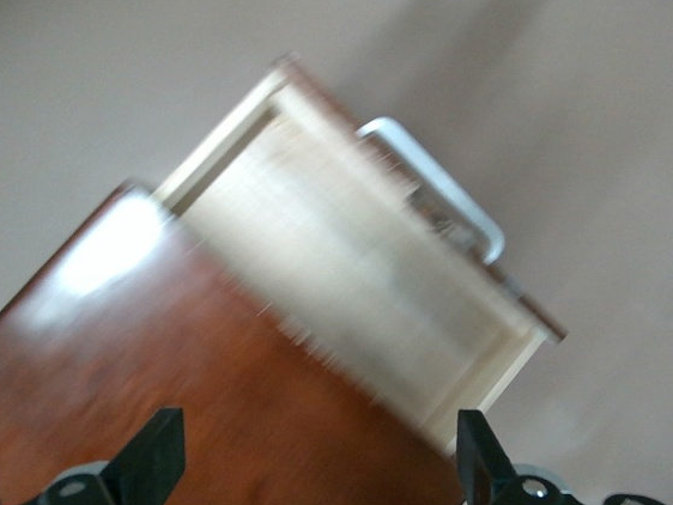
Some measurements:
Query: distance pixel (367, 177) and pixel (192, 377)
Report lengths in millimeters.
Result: 204 mm.
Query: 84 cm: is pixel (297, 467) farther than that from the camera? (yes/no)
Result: No.
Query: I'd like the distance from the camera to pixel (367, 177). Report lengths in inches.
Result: 15.2 in.
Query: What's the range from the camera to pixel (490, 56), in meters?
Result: 0.548 m.
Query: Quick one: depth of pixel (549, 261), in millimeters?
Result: 583 mm.
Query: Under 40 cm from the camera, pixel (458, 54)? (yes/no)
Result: No.
